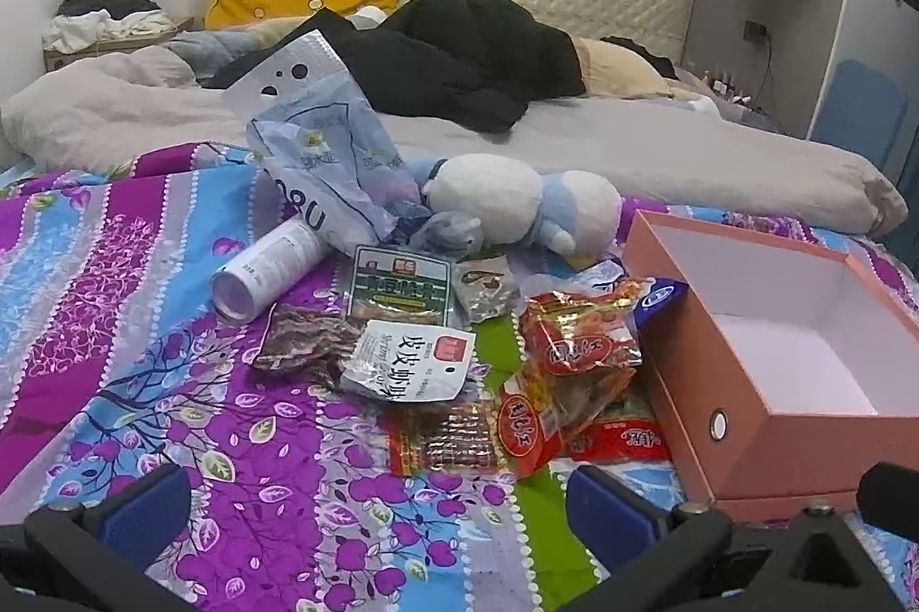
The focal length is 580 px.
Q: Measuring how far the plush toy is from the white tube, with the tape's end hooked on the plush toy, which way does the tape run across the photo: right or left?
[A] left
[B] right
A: A
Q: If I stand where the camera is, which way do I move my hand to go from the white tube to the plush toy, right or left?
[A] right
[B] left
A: A
